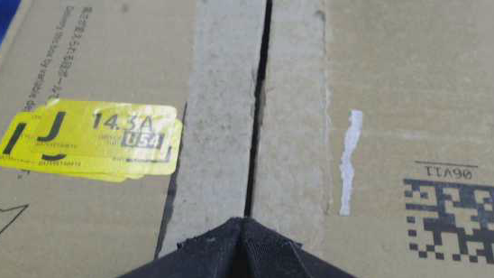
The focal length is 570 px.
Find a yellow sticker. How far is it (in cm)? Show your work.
Position in the image: (95, 136)
Edges: (3, 135), (179, 146)
Size in pixels = sqrt((179 - 3)^2 + (146 - 135)^2) = 176 px
Physical size ≈ 6.1 cm
Distance = focal length * physical size / size in pixels = 570 * 6.1 / 176 = 19.8 cm
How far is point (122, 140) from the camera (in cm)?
19.7
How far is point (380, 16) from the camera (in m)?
0.24
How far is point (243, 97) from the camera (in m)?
0.21
